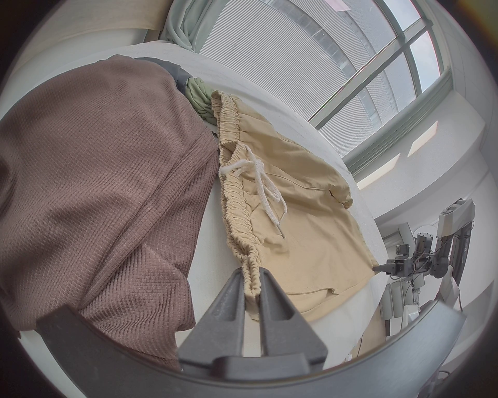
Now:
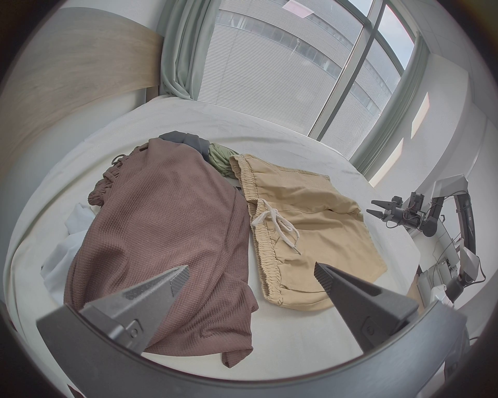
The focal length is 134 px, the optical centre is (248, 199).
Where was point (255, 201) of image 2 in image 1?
[233, 145]
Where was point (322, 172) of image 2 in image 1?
[318, 155]
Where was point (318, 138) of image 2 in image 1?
[317, 127]
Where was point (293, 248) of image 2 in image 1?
[276, 225]
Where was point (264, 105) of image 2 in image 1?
[270, 77]
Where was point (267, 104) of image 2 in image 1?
[273, 76]
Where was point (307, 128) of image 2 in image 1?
[309, 114]
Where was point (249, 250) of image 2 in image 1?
[205, 214]
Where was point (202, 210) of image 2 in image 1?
[139, 132]
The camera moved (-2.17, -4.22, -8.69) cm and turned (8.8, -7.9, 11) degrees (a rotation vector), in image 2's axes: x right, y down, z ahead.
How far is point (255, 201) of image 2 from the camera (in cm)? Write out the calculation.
In image 1: (233, 145)
Lens distortion: small
Corrected for the turn = (233, 145) rotated by (-8.8, 7.9, -11) degrees = (244, 170)
Disparity in y = 170 - 201 = -31 px
Pixels from centre = 170 - 199 = -29 px
Depth = (focal length × move down - pixels from centre × move ahead) / disparity = (134 × (-4.22) - (-29) × (-8.69)) / (-31) = (-565.48 - 252.01) / (-31) = -817.49 / (-31) = 26.4 cm
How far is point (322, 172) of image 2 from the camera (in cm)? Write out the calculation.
In image 1: (318, 155)
Lens distortion: too large to triangulate
Depth ≈ 61.6 cm
